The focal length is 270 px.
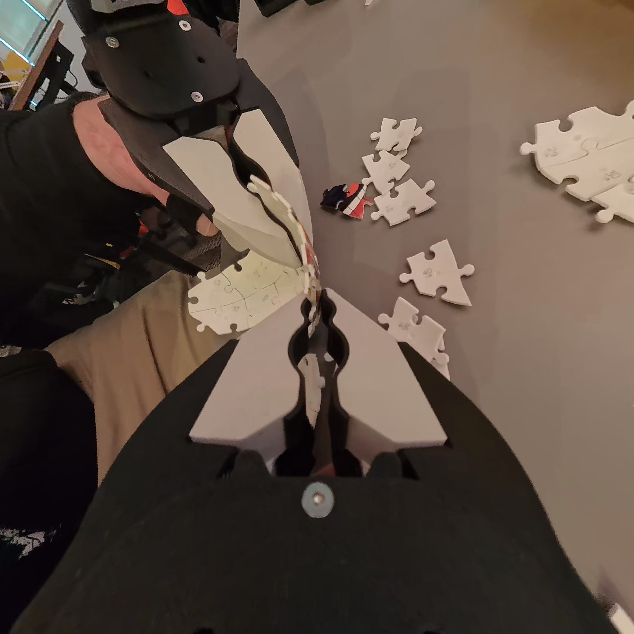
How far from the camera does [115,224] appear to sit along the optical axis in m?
0.248

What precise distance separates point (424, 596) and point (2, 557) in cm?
30.3

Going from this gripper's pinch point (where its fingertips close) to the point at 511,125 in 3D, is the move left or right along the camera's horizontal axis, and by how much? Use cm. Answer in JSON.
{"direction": "right", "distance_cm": 10.9}

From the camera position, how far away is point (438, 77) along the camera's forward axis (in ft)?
0.612

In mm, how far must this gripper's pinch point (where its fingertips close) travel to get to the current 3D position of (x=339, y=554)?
122

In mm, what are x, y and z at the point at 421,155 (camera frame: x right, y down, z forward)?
(68, -106, 174)

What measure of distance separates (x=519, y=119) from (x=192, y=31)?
190 millimetres

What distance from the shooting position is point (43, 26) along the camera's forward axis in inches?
124.51

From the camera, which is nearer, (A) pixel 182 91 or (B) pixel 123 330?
(A) pixel 182 91

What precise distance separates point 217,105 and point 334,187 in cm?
8.7

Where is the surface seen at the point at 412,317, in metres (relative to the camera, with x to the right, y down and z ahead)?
(0.053, 0.000, 0.146)

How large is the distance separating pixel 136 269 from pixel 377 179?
1.819 meters

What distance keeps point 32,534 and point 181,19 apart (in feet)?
1.186

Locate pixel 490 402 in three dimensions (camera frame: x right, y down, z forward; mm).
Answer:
(78, 38, 119)

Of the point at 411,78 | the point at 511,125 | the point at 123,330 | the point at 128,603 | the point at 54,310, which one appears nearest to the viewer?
the point at 128,603

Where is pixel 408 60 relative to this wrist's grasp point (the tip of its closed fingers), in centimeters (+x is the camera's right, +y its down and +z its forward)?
(7.0, -18.4, 5.3)

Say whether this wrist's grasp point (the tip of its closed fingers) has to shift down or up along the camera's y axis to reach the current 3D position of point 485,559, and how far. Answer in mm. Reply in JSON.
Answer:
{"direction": "down", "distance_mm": 54}

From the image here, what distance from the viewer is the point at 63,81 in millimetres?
1924

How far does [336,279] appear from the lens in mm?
179

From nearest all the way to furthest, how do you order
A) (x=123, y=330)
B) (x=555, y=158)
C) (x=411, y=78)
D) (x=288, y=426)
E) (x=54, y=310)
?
(x=288, y=426), (x=555, y=158), (x=411, y=78), (x=123, y=330), (x=54, y=310)

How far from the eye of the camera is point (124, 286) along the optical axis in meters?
1.561

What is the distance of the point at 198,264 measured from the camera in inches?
60.15

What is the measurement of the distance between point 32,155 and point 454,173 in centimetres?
29.0

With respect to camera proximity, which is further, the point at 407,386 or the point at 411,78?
the point at 411,78

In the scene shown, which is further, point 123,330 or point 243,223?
point 123,330

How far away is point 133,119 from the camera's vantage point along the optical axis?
135 millimetres

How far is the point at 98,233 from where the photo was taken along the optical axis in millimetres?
250
